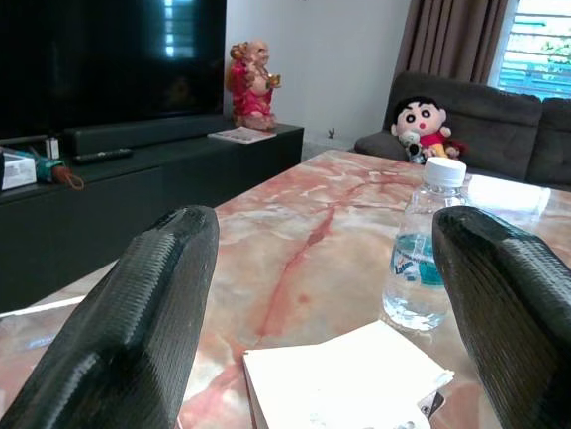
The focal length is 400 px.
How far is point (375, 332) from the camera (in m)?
0.279
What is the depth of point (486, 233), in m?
0.078
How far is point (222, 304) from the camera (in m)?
0.326
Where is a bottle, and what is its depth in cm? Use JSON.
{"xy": [416, 302], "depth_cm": 30.9}
